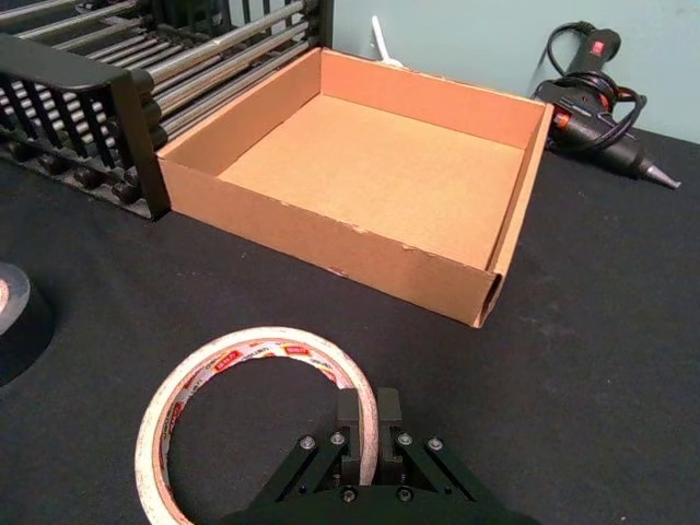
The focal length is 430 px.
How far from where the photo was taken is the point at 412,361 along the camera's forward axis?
0.203m

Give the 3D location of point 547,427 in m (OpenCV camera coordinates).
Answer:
(0.084, 0.068, 0.184)

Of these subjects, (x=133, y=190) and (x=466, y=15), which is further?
(x=466, y=15)

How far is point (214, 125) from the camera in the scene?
27.7cm

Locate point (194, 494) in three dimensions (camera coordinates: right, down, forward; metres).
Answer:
(-0.059, 0.084, 0.158)

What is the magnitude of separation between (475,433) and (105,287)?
0.196 meters

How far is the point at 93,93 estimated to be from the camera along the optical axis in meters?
0.207

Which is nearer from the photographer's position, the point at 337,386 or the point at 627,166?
the point at 337,386

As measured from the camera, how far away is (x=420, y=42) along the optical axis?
1.433 feet

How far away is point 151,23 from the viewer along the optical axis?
1.443ft

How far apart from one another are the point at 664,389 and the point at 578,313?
2.01 inches

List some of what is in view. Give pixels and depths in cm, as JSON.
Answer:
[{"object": "flat white tape roll", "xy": [254, 421], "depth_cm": 17.9}]

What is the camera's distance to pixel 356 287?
0.234 metres

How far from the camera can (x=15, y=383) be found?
18.5 centimetres

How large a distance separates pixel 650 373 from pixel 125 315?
258mm

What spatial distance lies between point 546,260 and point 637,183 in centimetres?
13.4

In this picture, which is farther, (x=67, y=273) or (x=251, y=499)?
(x=67, y=273)

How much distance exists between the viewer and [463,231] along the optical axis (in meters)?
0.271
